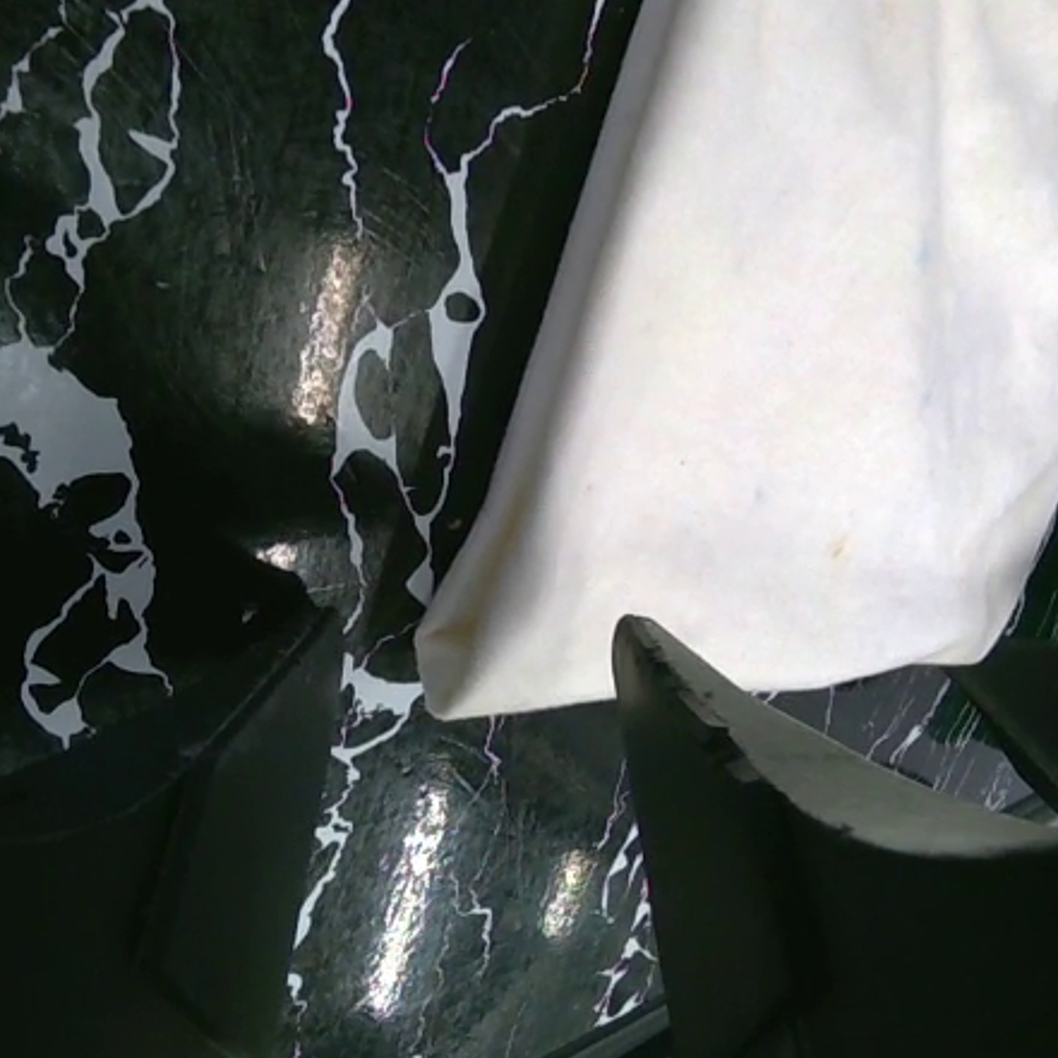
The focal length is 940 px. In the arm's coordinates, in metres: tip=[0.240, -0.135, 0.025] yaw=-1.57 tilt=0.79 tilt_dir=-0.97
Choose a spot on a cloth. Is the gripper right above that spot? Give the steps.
Cloth: pixel (888, 195)
Spot straight below the gripper: (415, 604)
Gap right in the image ≈ 0.101 m
Gap up in the image ≈ 0.062 m
Image right, in the arm's axes = (cos(yaw), sin(yaw)) = (cos(-1.57), sin(-1.57)) = (0.001, -1.000)
Image up, in the arm's axes = (-sin(yaw), cos(yaw)) = (1.000, 0.001)
Move = gap right · image right + gap up · image up = 0.101 · (0.001, -1.000) + 0.062 · (1.000, 0.001) = (0.062, -0.101) m
New position = tip + move = (0.240, -0.135) + (0.062, -0.101) = (0.302, -0.236) m
Length of the move = √(0.062² + (-0.101)²) = 0.119 m
Lined up (within 0.02 m)? 0.119 ≥ 0.02, so no
